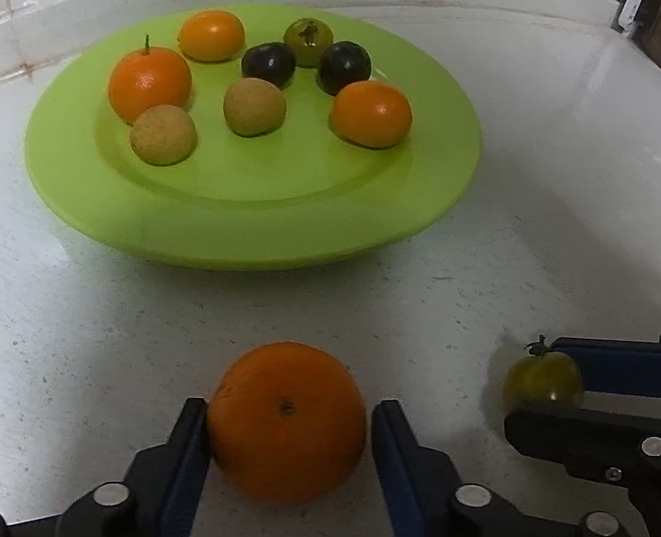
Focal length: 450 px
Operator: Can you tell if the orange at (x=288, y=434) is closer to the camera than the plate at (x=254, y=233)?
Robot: yes
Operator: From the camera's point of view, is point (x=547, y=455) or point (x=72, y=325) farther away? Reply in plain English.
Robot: Point (x=72, y=325) is further.
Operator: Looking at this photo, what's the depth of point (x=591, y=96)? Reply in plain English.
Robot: That's 0.304 m.
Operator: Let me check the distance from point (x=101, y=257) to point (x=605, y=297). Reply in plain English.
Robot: Looks like 0.213 m.
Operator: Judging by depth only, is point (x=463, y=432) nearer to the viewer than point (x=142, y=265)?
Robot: yes
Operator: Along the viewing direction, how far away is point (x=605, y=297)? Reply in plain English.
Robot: About 0.176 m.
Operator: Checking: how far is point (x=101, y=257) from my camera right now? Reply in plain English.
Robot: Depth: 0.153 m.
